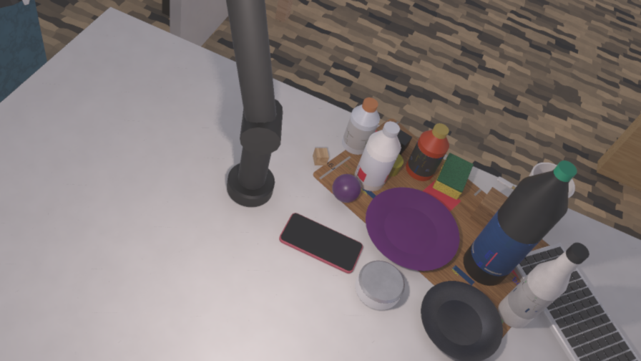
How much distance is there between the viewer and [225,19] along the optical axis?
283.8 cm

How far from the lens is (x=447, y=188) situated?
4.074 feet

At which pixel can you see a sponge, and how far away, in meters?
(453, 175), 1.252 meters

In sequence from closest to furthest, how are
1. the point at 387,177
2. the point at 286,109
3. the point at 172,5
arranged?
the point at 387,177 < the point at 286,109 < the point at 172,5

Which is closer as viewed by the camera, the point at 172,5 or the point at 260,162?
the point at 260,162

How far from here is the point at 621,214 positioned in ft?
8.52

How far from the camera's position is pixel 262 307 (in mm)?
1021

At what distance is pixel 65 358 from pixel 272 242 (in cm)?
38.9

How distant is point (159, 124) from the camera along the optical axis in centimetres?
121.5

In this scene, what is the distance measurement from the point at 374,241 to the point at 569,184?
0.43 m

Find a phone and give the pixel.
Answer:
[321,243]

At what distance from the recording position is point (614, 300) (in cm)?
118.2

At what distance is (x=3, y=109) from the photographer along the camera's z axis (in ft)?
3.80

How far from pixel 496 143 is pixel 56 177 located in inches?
81.30

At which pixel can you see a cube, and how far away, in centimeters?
[320,156], 121.7 centimeters

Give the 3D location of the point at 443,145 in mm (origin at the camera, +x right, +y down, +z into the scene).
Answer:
(245, -69, 1195)

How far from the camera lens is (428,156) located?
120.7cm

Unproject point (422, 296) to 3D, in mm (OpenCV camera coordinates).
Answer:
(187, 214, 1098)

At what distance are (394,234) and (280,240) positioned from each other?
226 millimetres

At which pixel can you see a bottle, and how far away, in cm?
(378,157), 114.2 cm

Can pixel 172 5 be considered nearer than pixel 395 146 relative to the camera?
No
